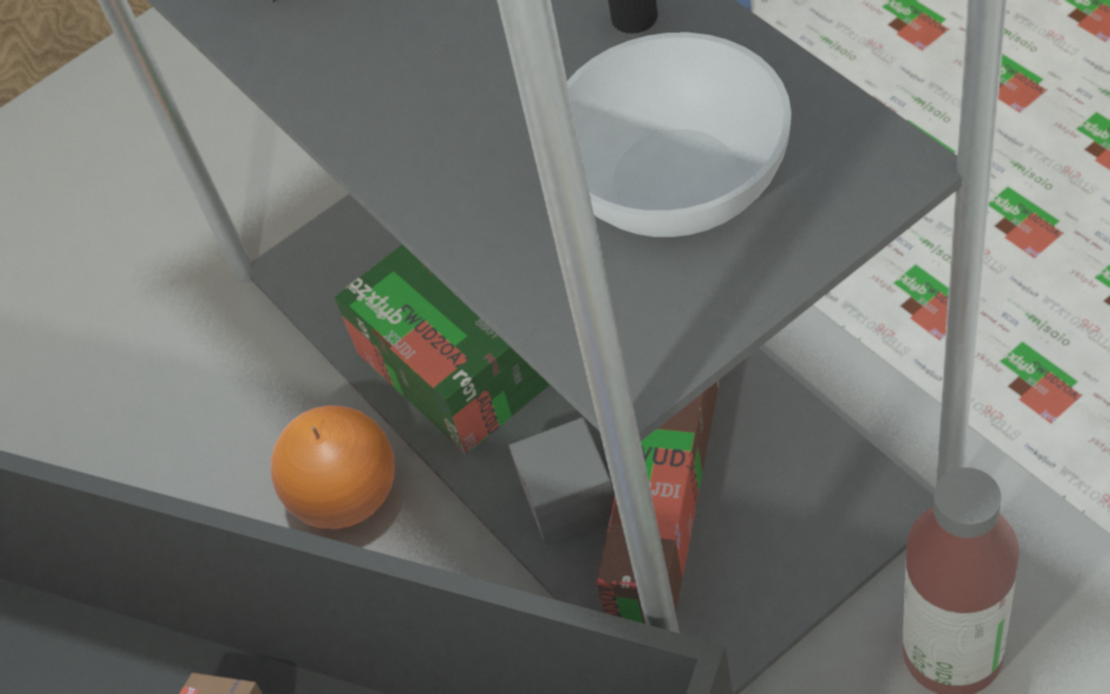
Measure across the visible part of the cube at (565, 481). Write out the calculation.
True size: about 6.1 cm
Opposite edges: (546, 431), (584, 530)
Size in the image = sqrt((584 - 546)^2 + (530 - 431)^2) = 106 px
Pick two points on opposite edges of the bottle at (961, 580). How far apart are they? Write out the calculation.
True size: about 5.1 cm
Opposite edges: (906, 578), (1014, 583)
Size in the image = sqrt((1014 - 906)^2 + (583 - 578)^2) = 108 px
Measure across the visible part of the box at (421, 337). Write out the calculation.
True size: about 12.5 cm
Opposite edges: (358, 278), (507, 419)
Size in the image = sqrt((507 - 358)^2 + (419 - 278)^2) = 205 px
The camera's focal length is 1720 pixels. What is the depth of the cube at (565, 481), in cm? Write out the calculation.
Distance = focal length * true size / size in the image = 1720 * 6.1 / 106 = 99.0 cm
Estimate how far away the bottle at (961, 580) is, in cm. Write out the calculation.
Distance = focal length * true size / size in the image = 1720 * 5.1 / 108 = 81.2 cm
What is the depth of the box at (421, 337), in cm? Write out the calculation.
Distance = focal length * true size / size in the image = 1720 * 12.5 / 205 = 104.9 cm
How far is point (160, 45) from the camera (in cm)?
129.2
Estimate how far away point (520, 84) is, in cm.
50.3
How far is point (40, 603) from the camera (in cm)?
102.5
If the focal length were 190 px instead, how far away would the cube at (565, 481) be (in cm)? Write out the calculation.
Distance = focal length * true size / size in the image = 190 * 6.1 / 106 = 10.9 cm
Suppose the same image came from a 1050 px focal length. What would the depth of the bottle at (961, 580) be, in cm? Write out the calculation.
Distance = focal length * true size / size in the image = 1050 * 5.1 / 108 = 49.6 cm
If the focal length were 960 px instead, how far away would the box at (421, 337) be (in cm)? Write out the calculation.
Distance = focal length * true size / size in the image = 960 * 12.5 / 205 = 58.5 cm
